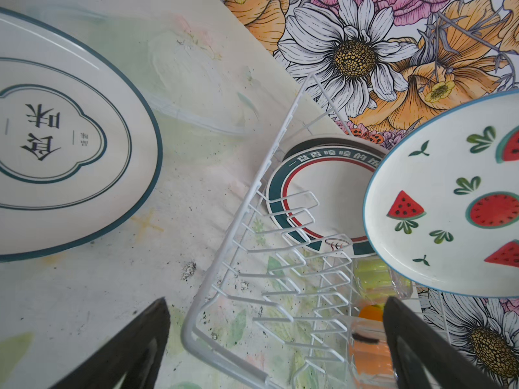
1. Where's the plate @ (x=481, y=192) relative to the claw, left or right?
Hmm, right.
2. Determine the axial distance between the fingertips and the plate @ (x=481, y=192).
Approx. 114 mm.
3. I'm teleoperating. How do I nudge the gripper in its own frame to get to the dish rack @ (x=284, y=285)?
Move the gripper 12 mm to the right, 159 mm down and 150 mm forward.
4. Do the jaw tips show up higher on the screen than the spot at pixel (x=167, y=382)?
Yep.
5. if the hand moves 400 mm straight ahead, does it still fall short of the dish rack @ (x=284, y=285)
Nope
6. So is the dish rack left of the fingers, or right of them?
Right, no doubt.
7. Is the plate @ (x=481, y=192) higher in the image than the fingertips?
Yep.
